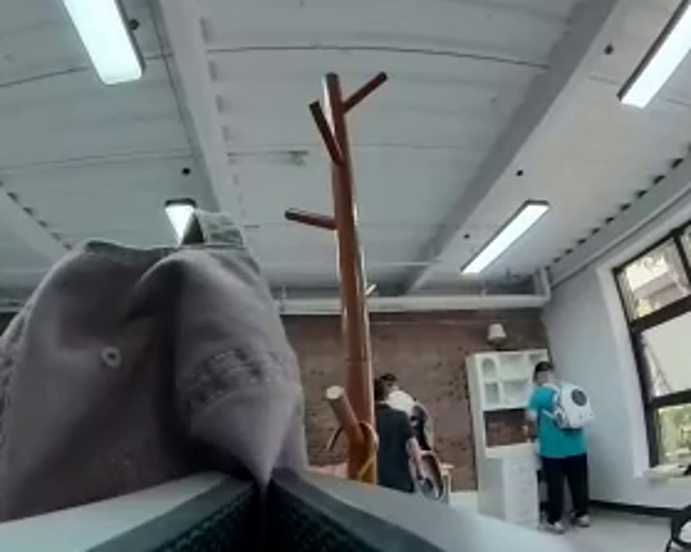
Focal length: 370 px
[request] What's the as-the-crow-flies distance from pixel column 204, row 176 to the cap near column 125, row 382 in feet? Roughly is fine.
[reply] 9 ft.
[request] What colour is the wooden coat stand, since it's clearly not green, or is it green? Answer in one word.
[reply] Brown
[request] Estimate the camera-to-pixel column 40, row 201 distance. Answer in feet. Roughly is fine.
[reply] 8 ft.
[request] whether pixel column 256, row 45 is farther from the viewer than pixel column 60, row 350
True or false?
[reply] True.
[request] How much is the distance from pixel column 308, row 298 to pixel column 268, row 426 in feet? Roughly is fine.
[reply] 14 ft.
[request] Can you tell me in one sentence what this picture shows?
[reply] A low view of a bright room with a wooden coat stand, a greyish fabric item in the foreground, and people standing near a white cabinet and a brick wall.
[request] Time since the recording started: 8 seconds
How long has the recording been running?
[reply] The recording has been running for 8 seconds.
